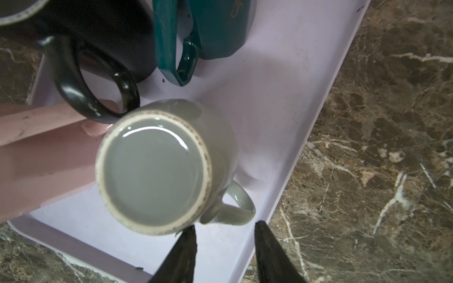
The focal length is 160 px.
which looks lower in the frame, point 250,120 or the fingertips the fingertips
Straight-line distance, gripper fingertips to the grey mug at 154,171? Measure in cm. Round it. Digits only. 5
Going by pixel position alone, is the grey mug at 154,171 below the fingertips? no
